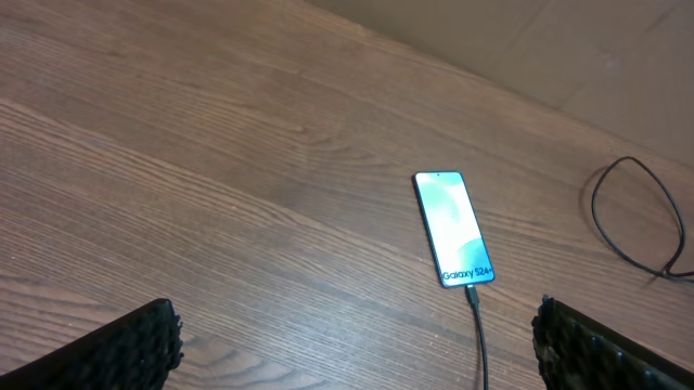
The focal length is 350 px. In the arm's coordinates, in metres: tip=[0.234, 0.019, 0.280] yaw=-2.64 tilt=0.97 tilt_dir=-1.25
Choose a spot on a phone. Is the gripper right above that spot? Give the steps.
Phone: pixel (459, 247)
Going straight down, the gripper lands at: (267, 363)
Offset right in the picture: about 0.223 m
Offset up in the picture: about 0.139 m
Picture right, in the arm's axes = (cos(yaw), sin(yaw)) = (cos(-2.64), sin(-2.64)) = (-0.877, -0.481)
Picture up, in the arm's axes = (-sin(yaw), cos(yaw)) = (0.481, -0.877)
Move = offset right * picture right + offset up * picture up = 0.223 * (-0.877, -0.481) + 0.139 * (0.481, -0.877) = (-0.129, -0.229) m
New position = tip + move = (0.234, 0.019) + (-0.129, -0.229) = (0.105, -0.210) m
Length of the move = sqrt((-0.129)^2 + (-0.229)^2) = 0.263 m
Lined up (within 0.02 m)? 0.263 >= 0.02, so no
